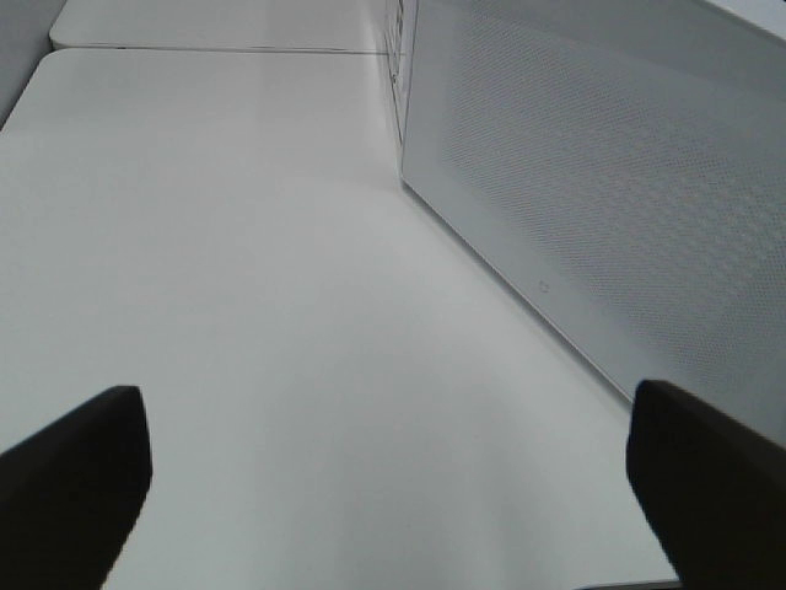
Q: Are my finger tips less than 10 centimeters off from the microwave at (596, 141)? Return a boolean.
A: False
